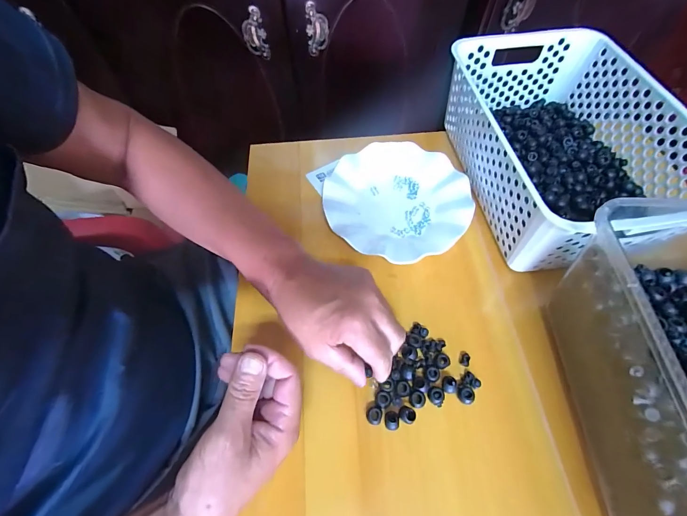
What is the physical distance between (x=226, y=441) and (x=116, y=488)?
0.13 metres

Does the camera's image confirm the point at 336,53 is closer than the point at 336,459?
No

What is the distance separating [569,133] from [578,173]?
0.07 metres

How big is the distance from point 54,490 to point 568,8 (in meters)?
0.90

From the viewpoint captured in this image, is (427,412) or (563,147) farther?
(563,147)

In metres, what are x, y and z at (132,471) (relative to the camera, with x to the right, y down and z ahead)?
(-0.185, 0.188, 0.289)

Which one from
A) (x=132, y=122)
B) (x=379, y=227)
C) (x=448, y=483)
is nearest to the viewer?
(x=448, y=483)

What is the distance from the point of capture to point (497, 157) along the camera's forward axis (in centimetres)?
35.0

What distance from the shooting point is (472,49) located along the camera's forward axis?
43.2 centimetres

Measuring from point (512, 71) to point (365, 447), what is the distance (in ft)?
1.70

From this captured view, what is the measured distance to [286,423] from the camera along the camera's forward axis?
0.818 ft

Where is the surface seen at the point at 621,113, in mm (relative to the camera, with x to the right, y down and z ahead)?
(348, -181, 411)

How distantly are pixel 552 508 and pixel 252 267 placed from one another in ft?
1.06

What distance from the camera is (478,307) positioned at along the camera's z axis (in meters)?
0.37

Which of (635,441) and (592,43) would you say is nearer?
(635,441)

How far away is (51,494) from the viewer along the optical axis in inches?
8.78

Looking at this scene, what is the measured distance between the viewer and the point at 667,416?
0.23m

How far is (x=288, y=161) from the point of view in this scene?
51.6 cm

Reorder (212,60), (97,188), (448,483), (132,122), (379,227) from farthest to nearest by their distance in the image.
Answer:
(97,188), (212,60), (379,227), (132,122), (448,483)

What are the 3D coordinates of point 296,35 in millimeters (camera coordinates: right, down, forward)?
(-88, -418, 616)

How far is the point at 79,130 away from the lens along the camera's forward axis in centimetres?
26.6

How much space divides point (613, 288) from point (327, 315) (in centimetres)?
23.6

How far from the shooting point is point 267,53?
24.80 inches
